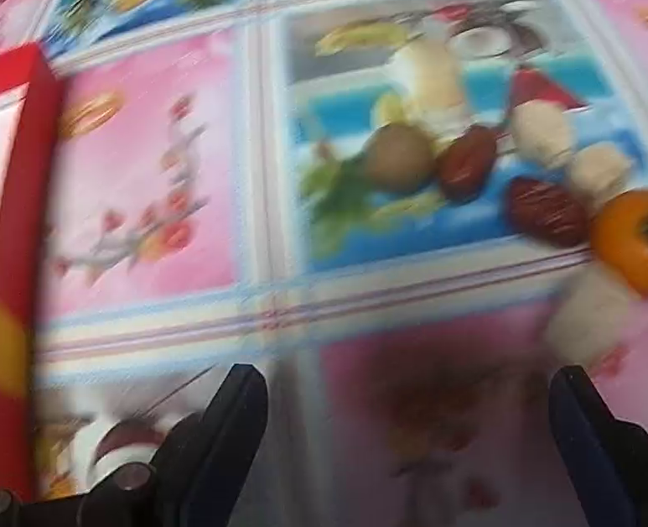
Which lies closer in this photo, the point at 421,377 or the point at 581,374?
the point at 581,374

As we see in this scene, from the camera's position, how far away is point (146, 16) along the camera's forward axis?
0.753ft

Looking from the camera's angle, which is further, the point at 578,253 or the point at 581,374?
the point at 578,253

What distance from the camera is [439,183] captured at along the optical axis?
0.485 ft

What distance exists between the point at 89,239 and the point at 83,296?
0.072 ft

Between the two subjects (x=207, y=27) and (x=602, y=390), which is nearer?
(x=602, y=390)

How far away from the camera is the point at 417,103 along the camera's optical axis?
6.90 inches

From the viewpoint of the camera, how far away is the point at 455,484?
0.12 metres

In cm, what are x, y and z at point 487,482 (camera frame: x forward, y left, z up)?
(11.7, -3.9, -5.6)

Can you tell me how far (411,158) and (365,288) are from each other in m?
0.04

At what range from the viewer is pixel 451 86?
0.18 meters

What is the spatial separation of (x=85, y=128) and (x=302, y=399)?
0.15 m

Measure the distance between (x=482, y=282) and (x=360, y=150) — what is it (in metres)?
0.06

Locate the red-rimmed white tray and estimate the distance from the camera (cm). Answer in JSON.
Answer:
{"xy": [20, 208], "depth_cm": 16.0}

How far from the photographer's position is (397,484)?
0.12 meters

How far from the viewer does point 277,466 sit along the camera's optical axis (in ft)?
0.42

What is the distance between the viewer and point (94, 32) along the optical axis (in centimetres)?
23.2

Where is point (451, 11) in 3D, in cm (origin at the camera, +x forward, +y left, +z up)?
(19.7, -5.2, 10.7)
